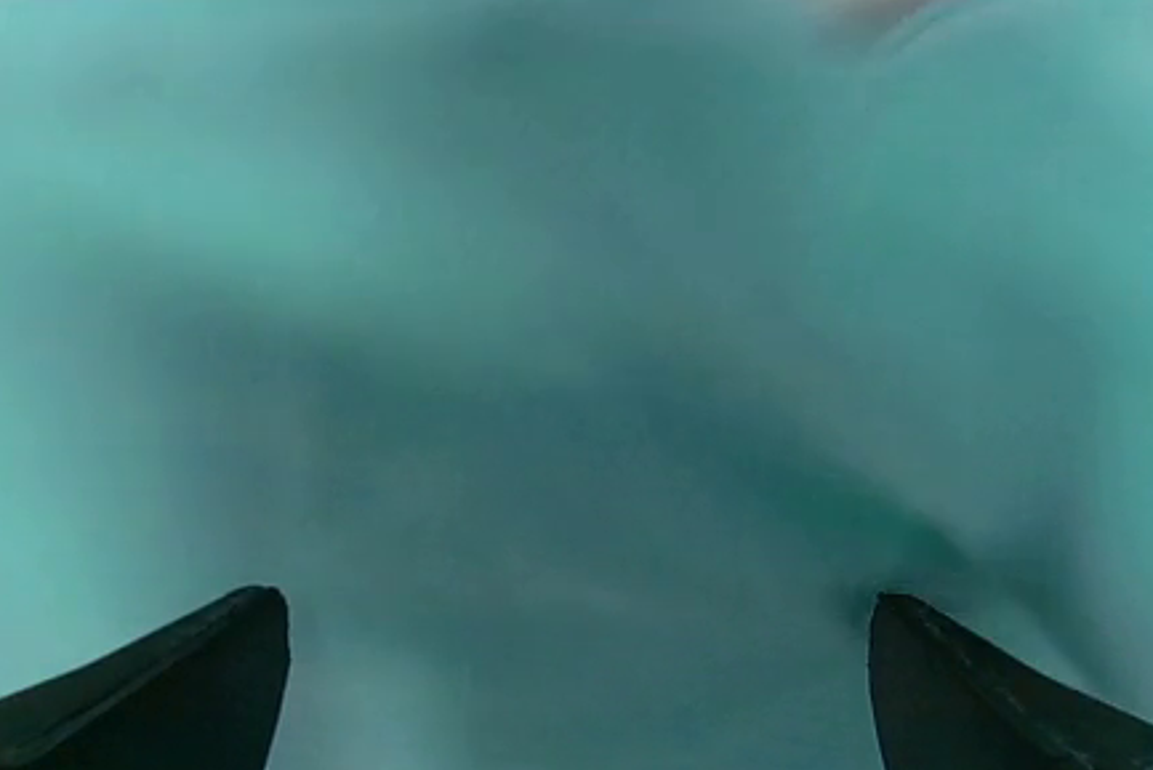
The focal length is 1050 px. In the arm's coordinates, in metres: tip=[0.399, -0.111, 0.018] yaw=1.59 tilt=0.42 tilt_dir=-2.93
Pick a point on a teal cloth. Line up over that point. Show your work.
Teal cloth: pixel (557, 307)
Spot straight below the gripper: (580, 585)
Gap right in the image ≈ -0.001 m
Gap up in the image ≈ 0.043 m
Image right, in the arm's axes = (cos(yaw), sin(yaw)) = (cos(1.59), sin(1.59)) = (-0.019, 1.000)
Image up, in the arm's axes = (-sin(yaw), cos(yaw)) = (-1.000, -0.019)
Move = gap right * image right + gap up * image up = -0.001 * (-0.019, 1.000) + 0.043 * (-1.000, -0.019) = (-0.043, -0.002) m
Target = tip + move = (0.399, -0.111) + (-0.043, -0.002) = (0.356, -0.113) m
Distance to move = sqrt((-0.043)^2 + (-0.002)^2) = 0.043 m
Lined up already (within 0.02 m)? 0.043 >= 0.02, so no
